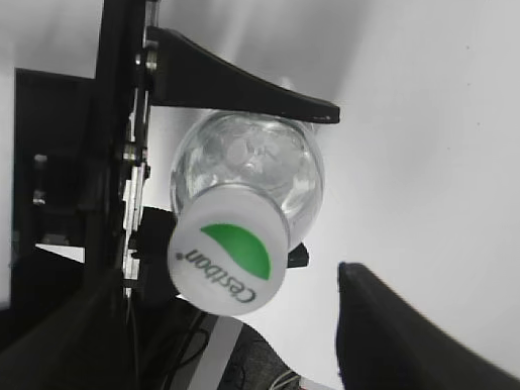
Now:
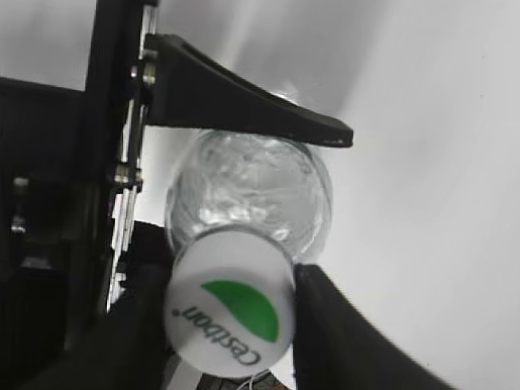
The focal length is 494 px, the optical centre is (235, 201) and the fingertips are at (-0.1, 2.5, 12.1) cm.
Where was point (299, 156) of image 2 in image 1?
[291, 132]
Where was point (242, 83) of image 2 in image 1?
[236, 68]
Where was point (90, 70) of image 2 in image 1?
[98, 61]
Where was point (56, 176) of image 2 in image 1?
[71, 151]
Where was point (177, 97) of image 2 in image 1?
[177, 80]
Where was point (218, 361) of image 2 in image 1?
[218, 300]
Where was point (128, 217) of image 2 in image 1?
[137, 198]
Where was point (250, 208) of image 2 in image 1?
[247, 174]
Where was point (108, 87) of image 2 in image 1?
[115, 74]
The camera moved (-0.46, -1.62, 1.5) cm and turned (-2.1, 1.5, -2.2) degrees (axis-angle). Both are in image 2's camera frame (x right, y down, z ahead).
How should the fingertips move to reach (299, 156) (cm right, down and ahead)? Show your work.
In image 1: (291, 132)
Lens distortion: small
Without the rotation = (291, 132) rotated by (2.1, -1.5, 2.2) degrees = (281, 116)
Parallax in y = 116 - 156 = -40 px
Pixels from centre = 116 - 201 = -85 px
Depth = (focal length · move down - pixels from centre · move ahead) / parallax = (494 · (-1.62) - (-85) · 1.5) / (-40) = (-800.28 - (-127.5)) / (-40) = -672.78 / (-40) = 16.8 cm
Right of the camera = (x - centre x) · depth / focal length = (299 - 235) · 16.8 / 494 = 2.2 cm
Down from the camera = (y - centre y) · depth / focal length = (156 - 201) · 16.8 / 494 = -1.5 cm
Offset = (right, down, depth) - fingertips = (2.2, -1.5, 16.8) - (-0.1, 2.5, 12.1) = (2.3, -4.0, 4.7) cm
If I closed now, would that point be between the fingertips? no
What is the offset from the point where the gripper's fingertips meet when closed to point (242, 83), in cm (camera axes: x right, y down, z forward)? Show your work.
In image 1: (236, 68)
Lens distortion: small
Without the rotation = (236, 68) rotated by (2.1, -1.5, 2.2) degrees = (229, 48)
Parallax in y = 48 - 83 = -35 px
Pixels from centre = 48 - 201 = -153 px
Depth = (focal length · move down - pixels from centre · move ahead) / parallax = (494 · (-1.62) - (-153) · 1.5) / (-35) = (-800.28 - (-229.5)) / (-35) = -570.78 / (-35) = 16.3 cm
Right of the camera = (x - centre x) · depth / focal length = (242 - 235) · 16.3 / 494 = 0.2 cm
Down from the camera = (y - centre y) · depth / focal length = (83 - 201) · 16.3 / 494 = -3.9 cm
Offset = (right, down, depth) - fingertips = (0.2, -3.9, 16.3) - (-0.1, 2.5, 12.1) = (0.3, -6.4, 4.2) cm
If I closed now, would that point be between the fingertips? no
